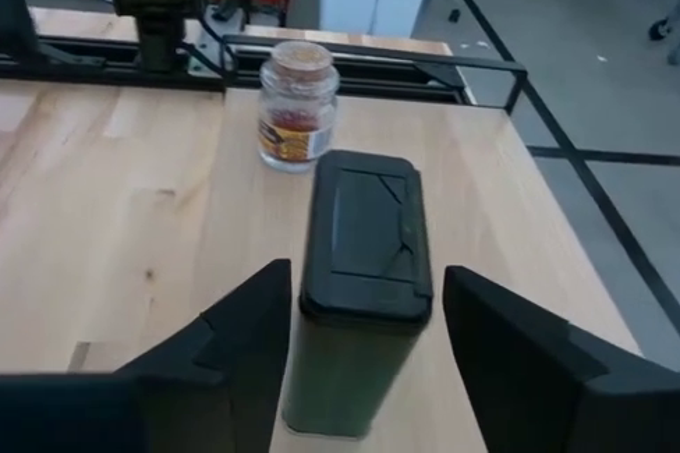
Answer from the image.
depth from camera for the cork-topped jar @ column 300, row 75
Approx. 21.7 cm
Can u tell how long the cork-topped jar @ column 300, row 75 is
Approx. 6.7 cm
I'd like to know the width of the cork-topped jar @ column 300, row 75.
Approx. 3.9 cm
